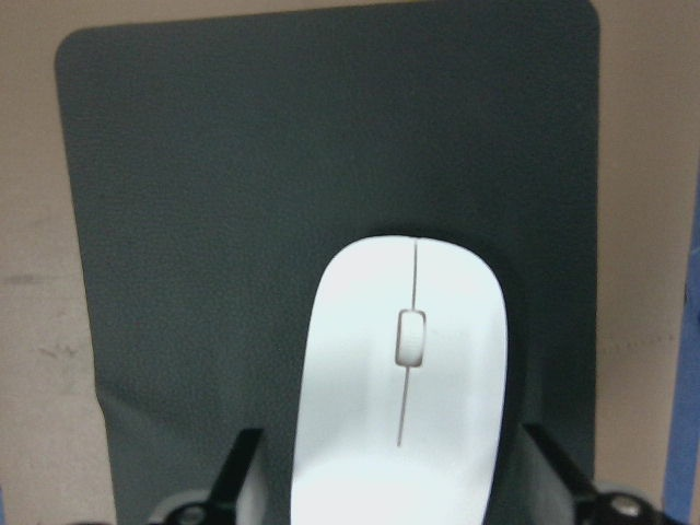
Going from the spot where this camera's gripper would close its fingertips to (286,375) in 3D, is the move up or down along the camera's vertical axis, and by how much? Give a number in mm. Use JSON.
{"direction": "up", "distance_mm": 20}

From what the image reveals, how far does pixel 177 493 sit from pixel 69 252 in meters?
0.091

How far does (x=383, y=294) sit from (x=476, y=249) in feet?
0.119

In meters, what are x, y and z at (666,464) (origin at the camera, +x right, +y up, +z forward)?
(0.105, -0.067, 0.169)

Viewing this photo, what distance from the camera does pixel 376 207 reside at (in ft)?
0.525

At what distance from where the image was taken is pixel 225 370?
170 mm

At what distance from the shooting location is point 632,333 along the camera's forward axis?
0.163 m

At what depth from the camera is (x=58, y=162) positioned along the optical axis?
163mm

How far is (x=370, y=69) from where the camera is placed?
15.4 centimetres

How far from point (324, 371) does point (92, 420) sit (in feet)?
0.295

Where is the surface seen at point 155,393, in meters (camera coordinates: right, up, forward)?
(-0.066, -0.044, 0.172)

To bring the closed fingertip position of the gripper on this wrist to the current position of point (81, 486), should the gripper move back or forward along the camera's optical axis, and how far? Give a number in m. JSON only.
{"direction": "forward", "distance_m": 0.020}

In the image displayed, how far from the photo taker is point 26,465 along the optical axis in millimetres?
180

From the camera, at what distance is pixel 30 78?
0.525ft

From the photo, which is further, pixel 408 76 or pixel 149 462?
pixel 149 462

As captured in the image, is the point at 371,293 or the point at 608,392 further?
the point at 608,392

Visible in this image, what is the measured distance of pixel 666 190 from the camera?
0.156 meters

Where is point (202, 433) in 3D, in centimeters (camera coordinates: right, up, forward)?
(-5.1, -5.8, 17.4)

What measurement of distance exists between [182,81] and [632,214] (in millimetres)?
145

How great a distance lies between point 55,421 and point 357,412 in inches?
4.31

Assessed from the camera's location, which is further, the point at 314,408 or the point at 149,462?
the point at 149,462

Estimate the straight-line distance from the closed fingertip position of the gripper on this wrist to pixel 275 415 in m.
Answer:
0.040

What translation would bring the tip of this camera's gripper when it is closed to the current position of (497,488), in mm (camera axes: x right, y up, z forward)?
(37, -19, 12)

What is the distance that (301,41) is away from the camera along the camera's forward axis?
0.505 feet

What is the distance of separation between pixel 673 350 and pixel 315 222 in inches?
4.80
